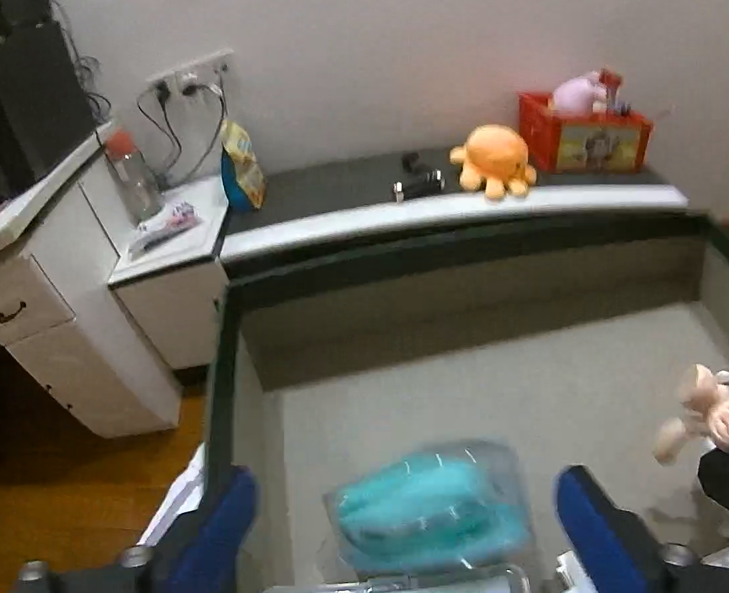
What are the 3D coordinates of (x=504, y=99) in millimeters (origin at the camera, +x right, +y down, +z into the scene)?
(374, -570, 1020)

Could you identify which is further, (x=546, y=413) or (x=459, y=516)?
(x=546, y=413)

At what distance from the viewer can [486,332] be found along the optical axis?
20.8 centimetres

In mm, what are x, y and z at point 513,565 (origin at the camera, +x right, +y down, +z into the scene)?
(46, 83, 102)

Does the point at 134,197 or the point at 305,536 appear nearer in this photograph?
the point at 305,536

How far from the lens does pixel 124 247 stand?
3.059 ft

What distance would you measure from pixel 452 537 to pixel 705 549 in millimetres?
122

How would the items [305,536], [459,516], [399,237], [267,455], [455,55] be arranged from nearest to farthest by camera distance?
1. [459,516]
2. [305,536]
3. [267,455]
4. [399,237]
5. [455,55]

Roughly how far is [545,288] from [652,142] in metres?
1.366

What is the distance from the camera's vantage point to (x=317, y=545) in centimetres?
14.0

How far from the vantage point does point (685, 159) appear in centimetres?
112.4

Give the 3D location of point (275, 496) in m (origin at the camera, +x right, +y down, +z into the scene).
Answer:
(-0.038, 0.080, 0.151)

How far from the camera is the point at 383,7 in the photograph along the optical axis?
2.762 feet

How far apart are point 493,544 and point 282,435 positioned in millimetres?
110

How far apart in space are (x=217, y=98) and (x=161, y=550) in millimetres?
1119

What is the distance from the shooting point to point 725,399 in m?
0.091

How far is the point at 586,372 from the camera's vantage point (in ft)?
0.600

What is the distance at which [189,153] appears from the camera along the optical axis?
41.19 inches

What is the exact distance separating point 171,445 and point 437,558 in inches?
43.85

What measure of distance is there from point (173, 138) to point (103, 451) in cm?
93.8

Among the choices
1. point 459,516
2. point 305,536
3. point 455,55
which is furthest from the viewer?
point 455,55

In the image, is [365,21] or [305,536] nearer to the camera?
[305,536]

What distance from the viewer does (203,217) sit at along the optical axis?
936mm
